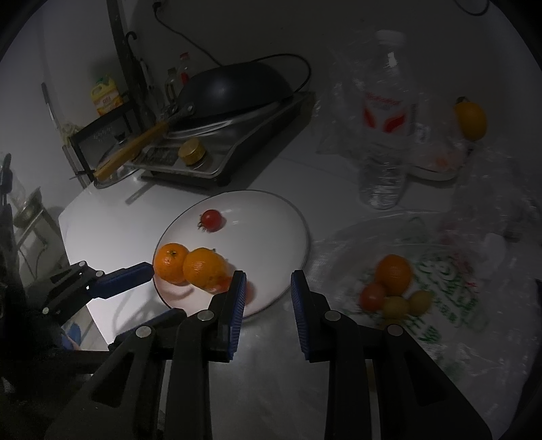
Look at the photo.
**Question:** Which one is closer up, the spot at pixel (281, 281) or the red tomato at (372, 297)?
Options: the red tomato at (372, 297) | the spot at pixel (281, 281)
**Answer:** the red tomato at (372, 297)

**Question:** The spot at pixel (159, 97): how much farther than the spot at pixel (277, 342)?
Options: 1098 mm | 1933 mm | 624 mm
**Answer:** 624 mm

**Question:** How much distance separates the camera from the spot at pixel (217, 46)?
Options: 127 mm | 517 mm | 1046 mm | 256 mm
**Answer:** 517 mm

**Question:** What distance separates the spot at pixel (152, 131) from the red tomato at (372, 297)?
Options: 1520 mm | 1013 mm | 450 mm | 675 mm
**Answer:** 450 mm

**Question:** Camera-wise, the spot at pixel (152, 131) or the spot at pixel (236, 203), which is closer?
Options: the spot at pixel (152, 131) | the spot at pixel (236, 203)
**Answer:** the spot at pixel (236, 203)

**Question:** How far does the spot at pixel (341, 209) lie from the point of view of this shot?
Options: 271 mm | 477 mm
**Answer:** 271 mm

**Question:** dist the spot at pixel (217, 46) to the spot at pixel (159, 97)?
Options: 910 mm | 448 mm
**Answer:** 448 mm

